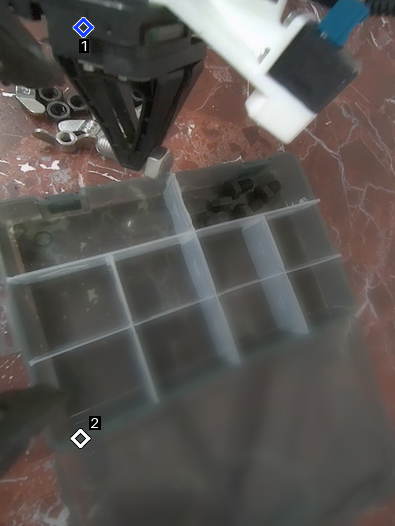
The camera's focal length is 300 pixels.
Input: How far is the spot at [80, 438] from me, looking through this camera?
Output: 0.253m
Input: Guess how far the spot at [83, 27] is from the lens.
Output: 0.121m
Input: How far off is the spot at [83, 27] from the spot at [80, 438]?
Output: 0.268m
